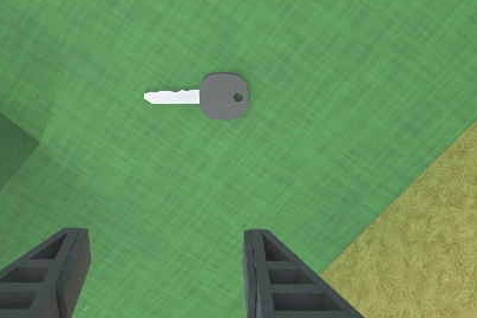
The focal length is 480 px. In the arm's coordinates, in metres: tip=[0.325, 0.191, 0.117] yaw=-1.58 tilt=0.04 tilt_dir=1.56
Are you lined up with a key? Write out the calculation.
Key: pixel (210, 96)
Spot straight below the gripper: (198, 90)
Offset right in the picture ~ 0.005 m
Offset up in the picture ~ -0.002 m
Picture right, in the arm's axes = (cos(yaw), sin(yaw)) = (cos(-1.58), sin(-1.58)) = (-0.009, -1.000)
Picture up, in the arm's axes = (-sin(yaw), cos(yaw)) = (1.000, -0.009)
Move = offset right * picture right + offset up * picture up = 0.005 * (-0.009, -1.000) + (-0.002) * (1.000, -0.009) = (-0.002, -0.005) m
Goal = tip + move = (0.325, 0.191) + (-0.002, -0.005) = (0.323, 0.186) m
Length of the move = sqrt((-0.002)**2 + (-0.005)**2) = 0.005 m
Lined up (within 0.02 m)? 0.005 < 0.02, so yes
